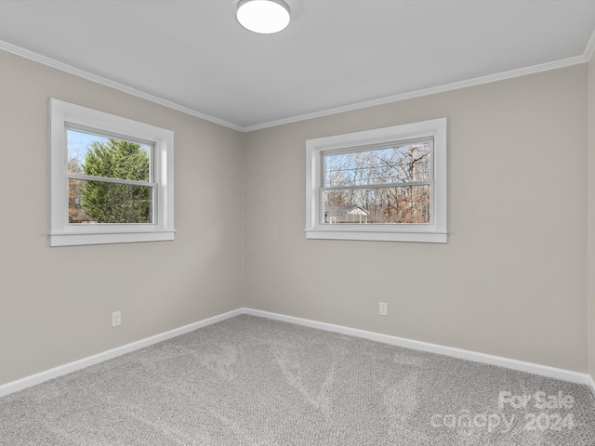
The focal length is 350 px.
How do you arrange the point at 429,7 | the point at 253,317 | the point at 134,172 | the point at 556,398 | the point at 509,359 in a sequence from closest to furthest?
the point at 429,7 < the point at 556,398 < the point at 509,359 < the point at 134,172 < the point at 253,317

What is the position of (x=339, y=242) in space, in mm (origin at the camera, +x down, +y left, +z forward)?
(204, -453, 3701)

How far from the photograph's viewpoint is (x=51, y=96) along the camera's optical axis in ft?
8.55

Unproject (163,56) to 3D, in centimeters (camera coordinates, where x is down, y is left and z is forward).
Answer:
(-121, 98, 251)

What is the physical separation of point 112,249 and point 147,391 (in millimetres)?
1275

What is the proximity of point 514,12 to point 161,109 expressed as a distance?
298 centimetres

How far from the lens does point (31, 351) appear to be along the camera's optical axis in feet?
8.23

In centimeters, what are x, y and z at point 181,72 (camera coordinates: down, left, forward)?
(-121, 93, 279)

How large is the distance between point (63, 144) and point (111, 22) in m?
1.10

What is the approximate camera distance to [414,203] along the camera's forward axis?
3.38 metres

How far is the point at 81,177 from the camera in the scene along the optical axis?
112 inches

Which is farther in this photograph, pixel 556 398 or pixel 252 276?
pixel 252 276

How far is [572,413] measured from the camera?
7.02 ft

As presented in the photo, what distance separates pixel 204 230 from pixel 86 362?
5.43 ft

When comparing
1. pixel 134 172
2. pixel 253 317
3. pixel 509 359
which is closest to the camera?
pixel 509 359

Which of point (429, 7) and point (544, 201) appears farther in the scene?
point (544, 201)

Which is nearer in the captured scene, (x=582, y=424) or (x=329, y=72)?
(x=582, y=424)

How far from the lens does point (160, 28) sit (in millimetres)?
2152

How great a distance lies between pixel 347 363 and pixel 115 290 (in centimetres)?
212

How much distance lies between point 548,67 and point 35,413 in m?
4.28

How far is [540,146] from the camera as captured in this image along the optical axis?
2.67m

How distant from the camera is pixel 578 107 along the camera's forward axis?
254cm

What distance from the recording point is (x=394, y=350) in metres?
3.18
